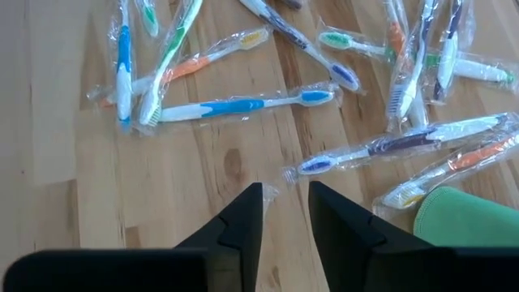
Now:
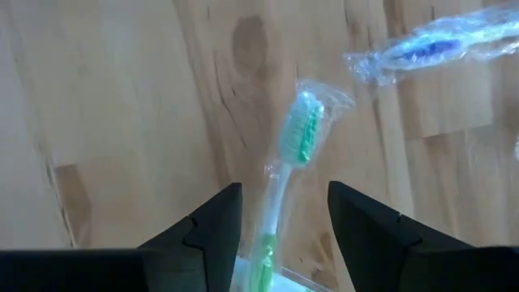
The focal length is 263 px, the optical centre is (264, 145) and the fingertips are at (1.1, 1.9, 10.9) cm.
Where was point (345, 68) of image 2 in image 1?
[280, 174]
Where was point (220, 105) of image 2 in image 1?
[217, 194]
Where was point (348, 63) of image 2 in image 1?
[282, 171]
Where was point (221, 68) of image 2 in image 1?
[218, 175]
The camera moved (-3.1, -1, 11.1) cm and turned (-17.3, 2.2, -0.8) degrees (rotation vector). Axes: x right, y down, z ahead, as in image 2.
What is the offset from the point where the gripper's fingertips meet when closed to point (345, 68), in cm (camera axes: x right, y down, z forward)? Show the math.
Same point in image 1: (280, 174)
Lens distortion: small
With the camera's turn undone = (280, 174) rotated by (17.3, -2.2, 0.8) degrees = (270, 94)
Shift in x = 270 - 345 = -75 px
Pixels from centre = 270 - 264 = 6 px
Depth = (focal length * move right - pixels from centre * move ahead) / shift = (263 * (-3.1) - 6 * 11.1) / (-75) = (-815.3 - 66.6) / (-75) = -881.9 / (-75) = 11.8 cm
Right of the camera = (x - centre x) * depth / focal length = (345 - 264) * 11.8 / 263 = 3.6 cm
Down from the camera = (y - centre y) * depth / focal length = (68 - 145) * 11.8 / 263 = -3.5 cm
Offset = (right, down, depth) - fingertips = (3.6, -3.5, 11.8) - (1.1, 1.9, 10.9) = (2.5, -5.4, 0.9) cm
Between the fingers? no
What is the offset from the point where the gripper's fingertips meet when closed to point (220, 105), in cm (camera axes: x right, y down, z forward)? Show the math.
Same point in image 1: (217, 194)
Lens distortion: small, but the parallax is too slight for a reliable depth
Estimated depth ~ 12.3 cm
Right of the camera = (x - centre x) * depth / focal length = (220 - 264) * 12.3 / 263 = -2.1 cm
Down from the camera = (y - centre y) * depth / focal length = (105 - 145) * 12.3 / 263 = -1.9 cm
Offset = (right, down, depth) - fingertips = (-2.1, -1.9, 12.3) - (1.1, 1.9, 10.9) = (-3.2, -3.8, 1.4) cm
Between the fingers? no
